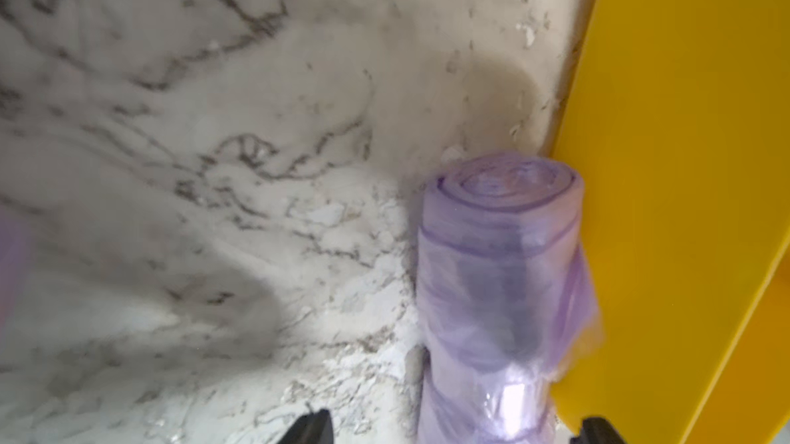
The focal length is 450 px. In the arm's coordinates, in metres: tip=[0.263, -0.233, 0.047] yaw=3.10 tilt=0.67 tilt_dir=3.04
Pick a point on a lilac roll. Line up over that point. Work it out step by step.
Lilac roll: pixel (505, 282)
Spot straight below the gripper: (374, 340)
Offset right in the image ≈ 0.016 m
Offset up in the image ≈ 0.030 m
Image right, in the arm's axes = (cos(yaw), sin(yaw)) = (cos(3.10), sin(3.10)) = (-0.999, 0.042)
Image up, in the arm's axes = (-sin(yaw), cos(yaw)) = (-0.042, -0.999)
Move = offset right × image right + offset up × image up = 0.016 × (-0.999, 0.042) + 0.030 × (-0.042, -0.999) = (-0.017, -0.029) m
Target = tip + move = (0.263, -0.233) + (-0.017, -0.029) = (0.246, -0.262) m
Distance to move = √((-0.017)² + (-0.029)²) = 0.034 m
Lined up to begin with (within 0.02 m)? 0.034 ≥ 0.02, so no
